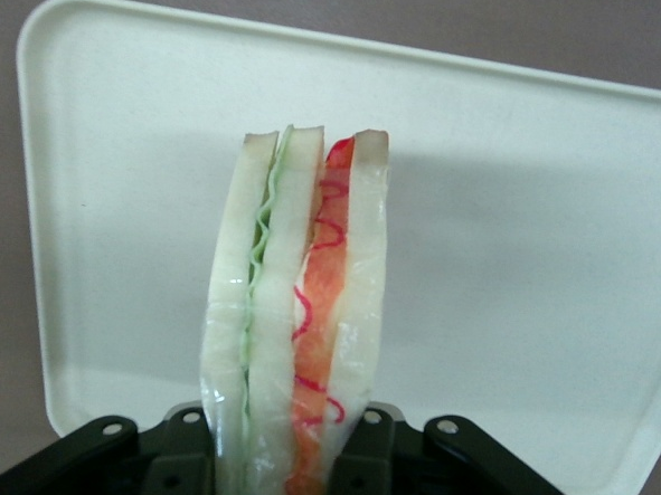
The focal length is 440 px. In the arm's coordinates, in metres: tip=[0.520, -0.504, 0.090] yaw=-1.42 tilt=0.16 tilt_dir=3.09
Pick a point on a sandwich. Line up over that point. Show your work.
Sandwich: pixel (293, 314)
Going straight down, the gripper lands at: (307, 288)
Error right in the picture ≈ 0.006 m (measured in the arm's xy plane; from this camera angle, the point appears left of the landing spot)
Error up in the picture ≈ 0.049 m (measured in the arm's xy plane; from this camera angle, the point appears below the landing spot)
Picture right, in the arm's axes = (cos(yaw), sin(yaw)) = (cos(-1.42), sin(-1.42)) = (0.150, -0.989)
Picture up, in the arm's axes = (-sin(yaw), cos(yaw)) = (0.989, 0.150)
Move = error right * picture right + error up * picture up = 0.006 * (0.150, -0.989) + 0.049 * (0.989, 0.150) = (0.049, 0.001) m
Goal = tip + move = (0.520, -0.504) + (0.049, 0.001) = (0.569, -0.503) m
Length of the move = sqrt(0.049^2 + 0.001^2) = 0.049 m
Lined up to begin with (within 0.02 m)? 0.049 >= 0.02, so no
